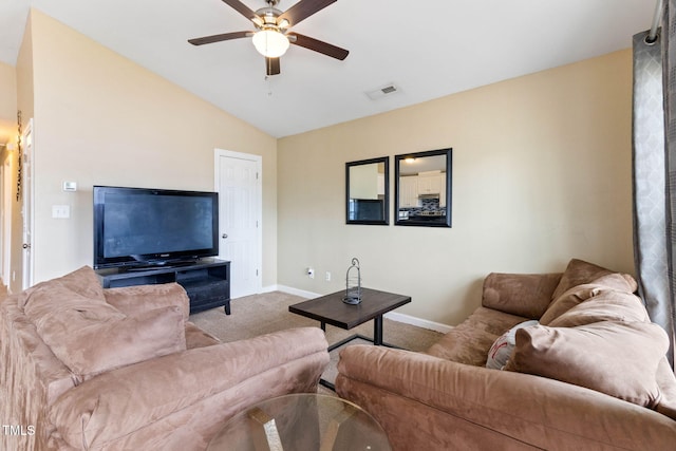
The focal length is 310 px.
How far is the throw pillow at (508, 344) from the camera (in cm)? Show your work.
Opposite edges: (529, 320), (490, 368)
Physical span: about 27.3 cm
Span in the image = sqrt((529 - 490)^2 + (368 - 320)^2) = 62 px
Distance from the camera = focal length * physical span / span in the image = 310 * 27.3 / 62 = 136.5 cm
